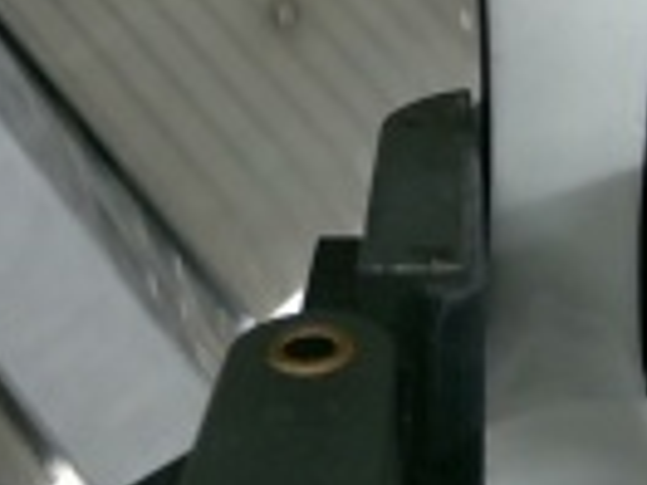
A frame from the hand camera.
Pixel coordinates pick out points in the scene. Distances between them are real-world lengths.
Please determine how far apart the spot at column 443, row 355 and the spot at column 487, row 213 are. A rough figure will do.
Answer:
approx. 2 cm
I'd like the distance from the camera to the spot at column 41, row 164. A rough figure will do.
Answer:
approx. 26 cm
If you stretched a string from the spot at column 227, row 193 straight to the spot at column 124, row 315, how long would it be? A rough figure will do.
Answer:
approx. 4 cm
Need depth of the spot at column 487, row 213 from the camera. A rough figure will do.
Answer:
approx. 9 cm
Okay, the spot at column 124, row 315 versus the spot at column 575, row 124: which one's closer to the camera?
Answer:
the spot at column 575, row 124
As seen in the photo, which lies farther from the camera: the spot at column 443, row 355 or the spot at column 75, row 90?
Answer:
the spot at column 75, row 90
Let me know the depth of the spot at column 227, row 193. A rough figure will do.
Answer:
approx. 27 cm
